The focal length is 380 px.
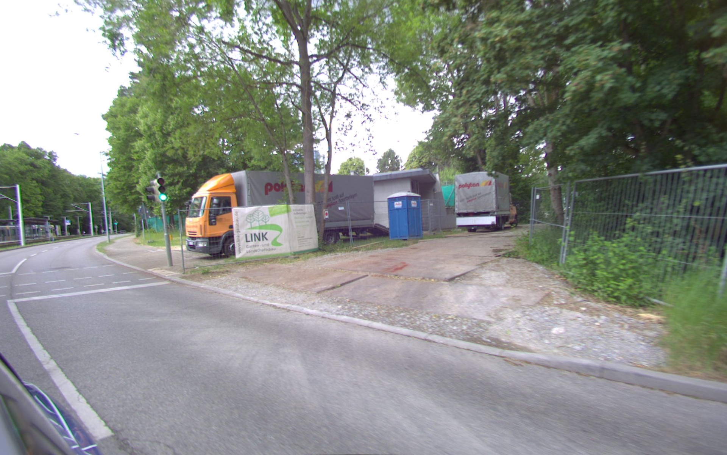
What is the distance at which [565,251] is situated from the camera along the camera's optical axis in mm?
7836

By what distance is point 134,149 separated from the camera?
106ft

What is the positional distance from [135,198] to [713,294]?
3972cm

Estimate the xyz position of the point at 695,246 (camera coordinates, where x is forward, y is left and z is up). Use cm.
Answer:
(577, -515, -30)

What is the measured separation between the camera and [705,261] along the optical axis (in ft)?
16.7

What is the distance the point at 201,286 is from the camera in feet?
31.0

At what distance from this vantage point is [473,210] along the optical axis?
65.5 feet

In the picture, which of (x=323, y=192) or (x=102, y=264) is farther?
(x=102, y=264)

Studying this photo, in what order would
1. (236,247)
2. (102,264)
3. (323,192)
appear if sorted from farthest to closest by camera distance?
1. (102,264)
2. (323,192)
3. (236,247)

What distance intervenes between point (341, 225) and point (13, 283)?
12.2m

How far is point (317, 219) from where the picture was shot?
14794mm

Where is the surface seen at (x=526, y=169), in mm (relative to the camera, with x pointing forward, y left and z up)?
(32398, -14466, 4748)

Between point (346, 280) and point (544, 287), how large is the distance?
403 centimetres

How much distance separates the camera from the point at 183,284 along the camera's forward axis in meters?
10.1

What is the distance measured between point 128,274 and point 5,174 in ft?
304

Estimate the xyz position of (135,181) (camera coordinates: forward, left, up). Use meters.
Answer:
(33.41, 19.67, 3.83)

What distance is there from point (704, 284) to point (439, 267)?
479 cm

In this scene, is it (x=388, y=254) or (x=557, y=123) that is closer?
(x=557, y=123)

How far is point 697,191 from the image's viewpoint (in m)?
5.25

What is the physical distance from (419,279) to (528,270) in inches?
87.2

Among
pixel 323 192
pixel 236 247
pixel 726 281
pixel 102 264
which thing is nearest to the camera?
pixel 726 281

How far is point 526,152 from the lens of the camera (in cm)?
2454

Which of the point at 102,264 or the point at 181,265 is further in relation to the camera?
the point at 102,264
